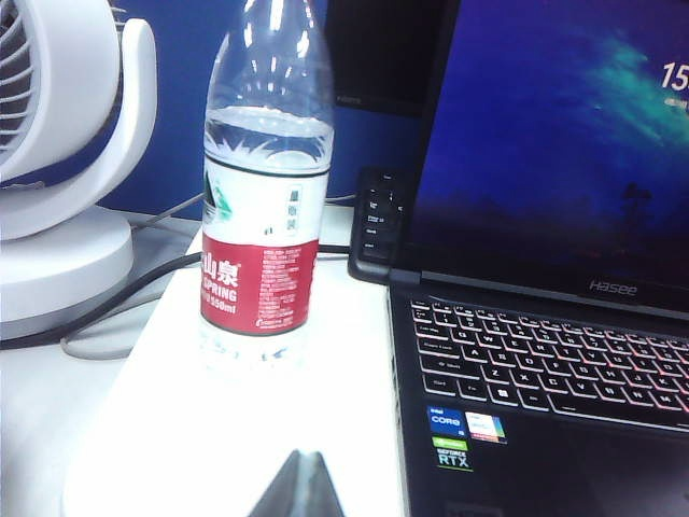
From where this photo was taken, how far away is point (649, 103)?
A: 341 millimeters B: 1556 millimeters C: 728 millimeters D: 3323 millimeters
A
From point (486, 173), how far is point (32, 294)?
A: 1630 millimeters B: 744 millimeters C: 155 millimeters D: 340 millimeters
D
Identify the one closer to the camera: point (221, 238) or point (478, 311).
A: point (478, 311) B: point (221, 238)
B
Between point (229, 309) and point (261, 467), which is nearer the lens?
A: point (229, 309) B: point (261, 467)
B
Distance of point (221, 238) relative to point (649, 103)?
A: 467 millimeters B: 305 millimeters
B
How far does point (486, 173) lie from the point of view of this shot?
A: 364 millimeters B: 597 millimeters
A
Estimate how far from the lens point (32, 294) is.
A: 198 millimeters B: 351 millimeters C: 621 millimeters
B
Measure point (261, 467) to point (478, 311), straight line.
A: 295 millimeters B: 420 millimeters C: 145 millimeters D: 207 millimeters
D
